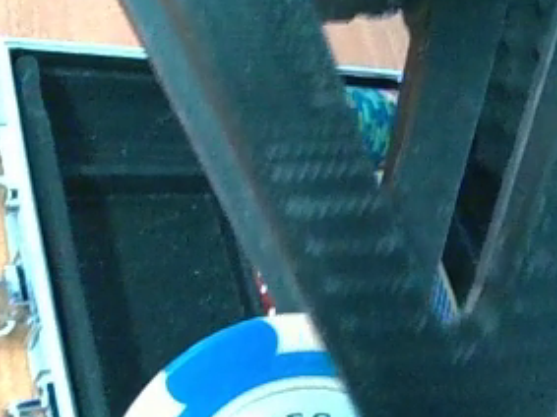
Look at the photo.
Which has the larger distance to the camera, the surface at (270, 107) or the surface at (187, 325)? the surface at (187, 325)
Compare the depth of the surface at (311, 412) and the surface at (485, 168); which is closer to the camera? the surface at (311, 412)
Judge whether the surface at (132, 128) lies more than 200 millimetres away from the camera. yes
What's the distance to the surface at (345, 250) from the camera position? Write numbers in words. sixty-five millimetres
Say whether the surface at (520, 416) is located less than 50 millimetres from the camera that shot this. no
